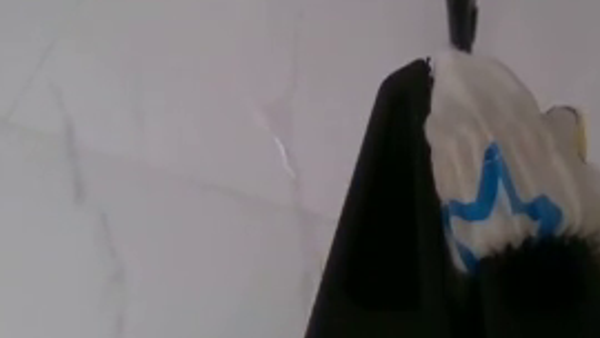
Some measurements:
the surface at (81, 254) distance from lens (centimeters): 133
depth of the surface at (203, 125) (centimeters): 137
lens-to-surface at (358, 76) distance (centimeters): 133
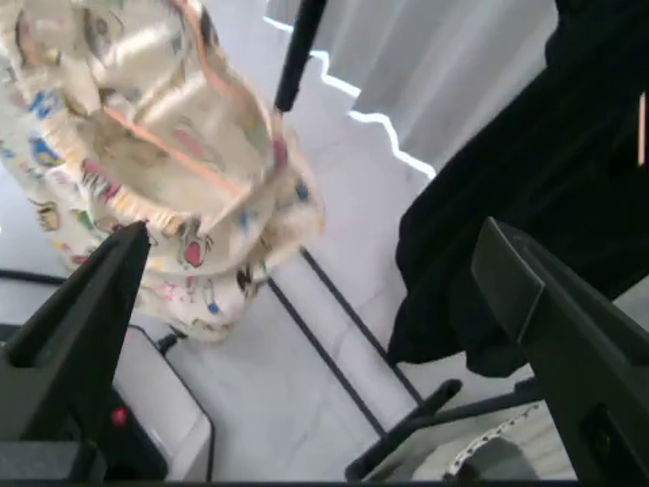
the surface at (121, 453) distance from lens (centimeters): 71
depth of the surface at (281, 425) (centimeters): 106
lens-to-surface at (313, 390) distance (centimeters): 112
